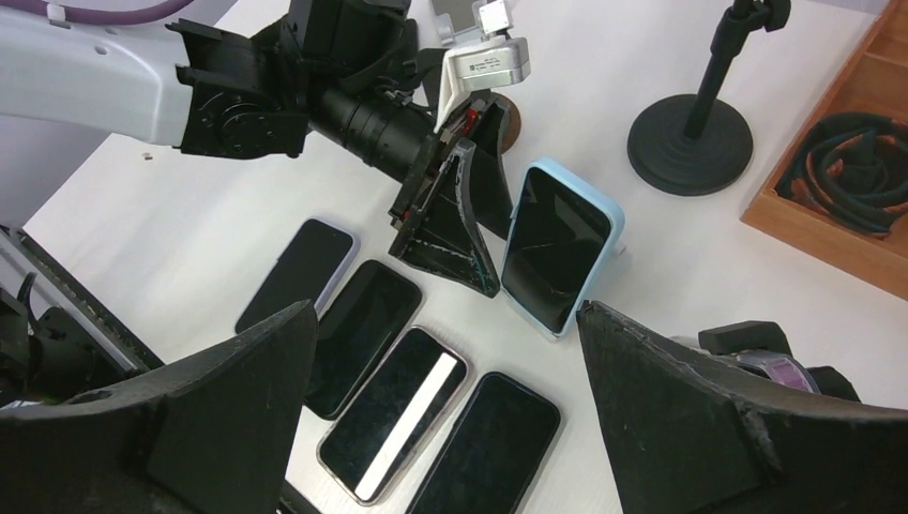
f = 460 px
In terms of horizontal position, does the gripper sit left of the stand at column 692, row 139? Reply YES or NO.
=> YES
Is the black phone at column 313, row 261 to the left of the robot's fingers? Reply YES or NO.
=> YES
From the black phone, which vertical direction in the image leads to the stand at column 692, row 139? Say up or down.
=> Up
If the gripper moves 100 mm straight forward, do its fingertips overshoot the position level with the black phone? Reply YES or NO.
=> NO
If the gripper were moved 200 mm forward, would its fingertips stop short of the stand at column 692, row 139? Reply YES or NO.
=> YES
